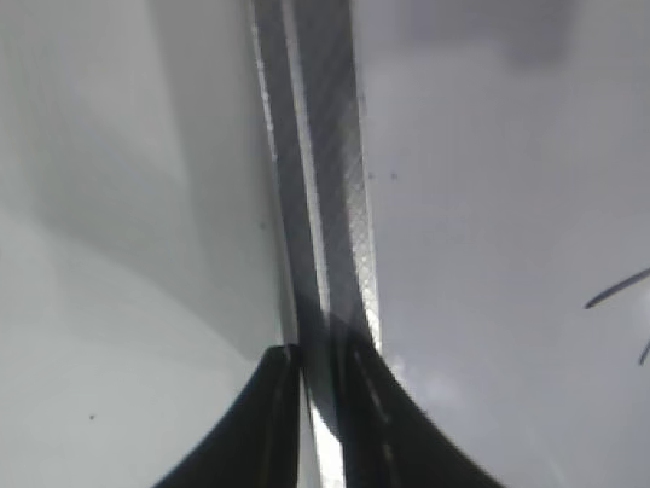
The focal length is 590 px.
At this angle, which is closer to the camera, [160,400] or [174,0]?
[174,0]

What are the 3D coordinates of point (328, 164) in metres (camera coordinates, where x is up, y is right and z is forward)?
(0.015, 0.001, 0.111)

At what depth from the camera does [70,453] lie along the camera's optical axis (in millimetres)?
141

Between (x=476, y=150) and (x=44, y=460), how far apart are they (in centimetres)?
12.1

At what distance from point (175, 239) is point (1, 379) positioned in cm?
5.1

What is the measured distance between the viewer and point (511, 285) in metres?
0.131

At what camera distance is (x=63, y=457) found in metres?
0.141

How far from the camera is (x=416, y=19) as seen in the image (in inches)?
4.05

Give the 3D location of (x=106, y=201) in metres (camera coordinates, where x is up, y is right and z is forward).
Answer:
(0.008, -0.043, 0.116)

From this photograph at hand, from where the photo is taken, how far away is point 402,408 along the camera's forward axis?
92 mm

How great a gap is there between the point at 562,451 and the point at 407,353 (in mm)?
54

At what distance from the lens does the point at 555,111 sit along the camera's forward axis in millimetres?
116

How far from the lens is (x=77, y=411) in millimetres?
137

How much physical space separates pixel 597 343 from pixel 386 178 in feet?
0.223

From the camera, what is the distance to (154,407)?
5.49 inches

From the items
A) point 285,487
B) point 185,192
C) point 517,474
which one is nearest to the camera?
point 285,487

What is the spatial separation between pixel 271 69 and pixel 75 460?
0.340 ft

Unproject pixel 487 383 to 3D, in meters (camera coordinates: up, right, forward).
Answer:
(-0.033, 0.038, 0.142)

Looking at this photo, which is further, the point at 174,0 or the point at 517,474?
the point at 517,474

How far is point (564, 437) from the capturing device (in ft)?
0.504

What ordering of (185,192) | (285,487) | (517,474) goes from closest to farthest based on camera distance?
(285,487) → (185,192) → (517,474)

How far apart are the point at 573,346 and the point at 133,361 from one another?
3.97 inches
